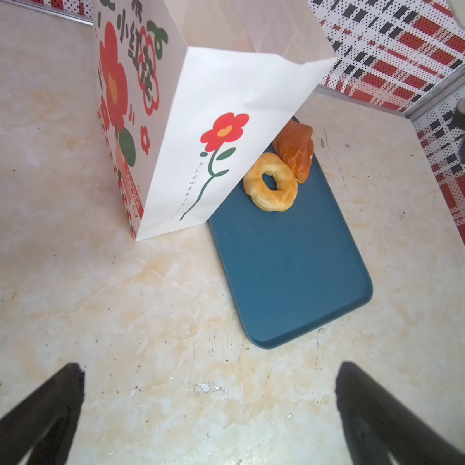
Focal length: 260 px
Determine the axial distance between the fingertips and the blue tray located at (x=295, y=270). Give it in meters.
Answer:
It's 0.289 meters.
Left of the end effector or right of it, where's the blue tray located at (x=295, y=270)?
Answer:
Looks like right.
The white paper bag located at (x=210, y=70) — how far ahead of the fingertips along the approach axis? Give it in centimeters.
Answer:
10.2 centimeters more.
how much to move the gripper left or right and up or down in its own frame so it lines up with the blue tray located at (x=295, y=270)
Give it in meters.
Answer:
Move 0.143 meters to the right and 0.159 meters down.
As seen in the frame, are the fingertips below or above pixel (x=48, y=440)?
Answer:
In the frame, the fingertips are above pixel (x=48, y=440).
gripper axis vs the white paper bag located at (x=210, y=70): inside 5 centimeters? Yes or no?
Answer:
no
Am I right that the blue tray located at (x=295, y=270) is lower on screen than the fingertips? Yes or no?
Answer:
No.
